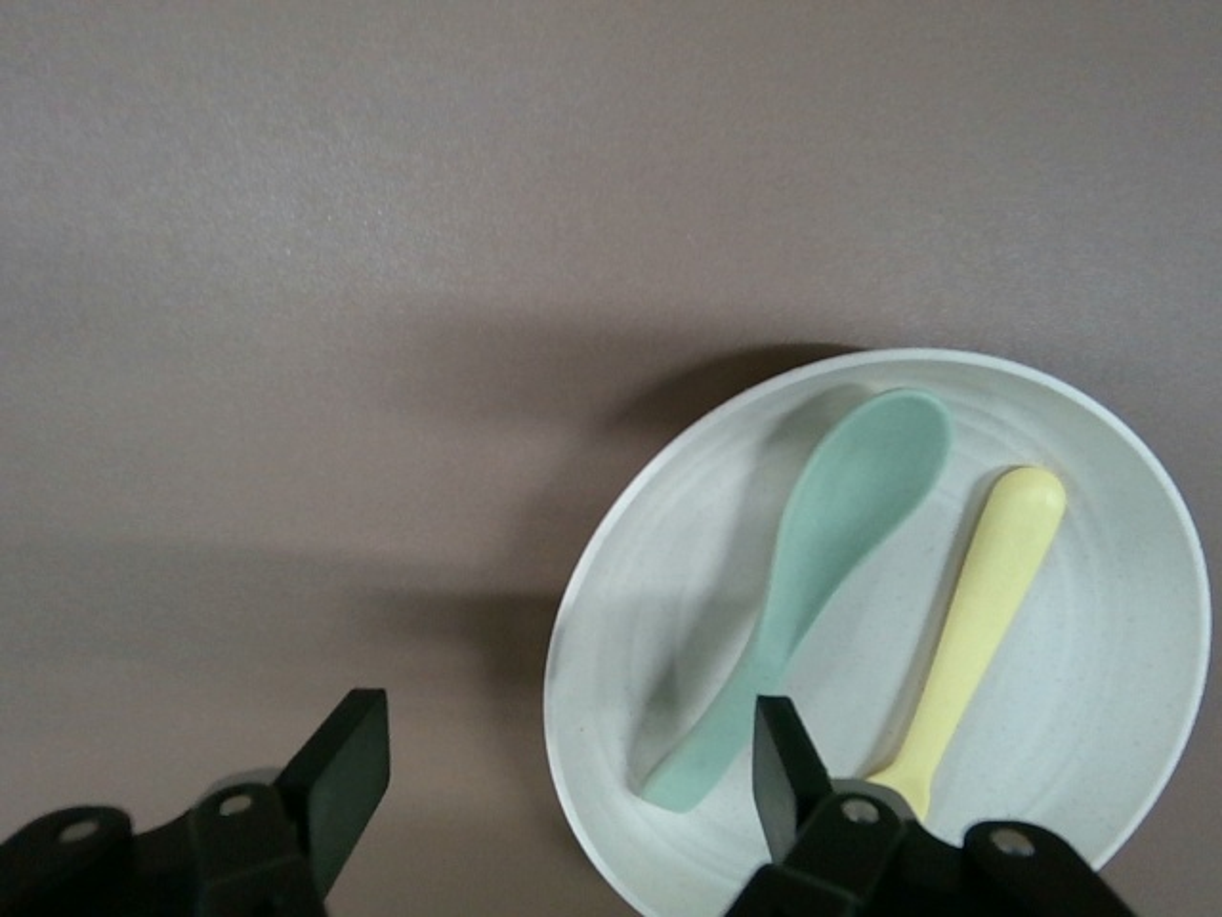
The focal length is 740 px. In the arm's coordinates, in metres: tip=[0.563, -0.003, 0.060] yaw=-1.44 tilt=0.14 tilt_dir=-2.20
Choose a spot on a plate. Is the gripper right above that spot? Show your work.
Plate: pixel (1070, 763)
Where the gripper would land: (564, 661)
Gap right in the picture ≈ 0.169 m
Gap up in the picture ≈ -0.056 m
Picture right, in the arm's axes = (cos(yaw), sin(yaw)) = (cos(-1.44), sin(-1.44)) = (0.130, -0.991)
Picture up, in the arm's axes = (-sin(yaw), cos(yaw)) = (0.991, 0.130)
Move = gap right × picture right + gap up × picture up = 0.169 × (0.130, -0.991) + (-0.056) × (0.991, 0.130) = (-0.034, -0.175) m
Target = tip + move = (0.563, -0.003) + (-0.034, -0.175) = (0.529, -0.178) m
Length of the move = √((-0.034)² + (-0.175)²) = 0.178 m
Lined up (within 0.02 m)? 0.178 ≥ 0.02, so no
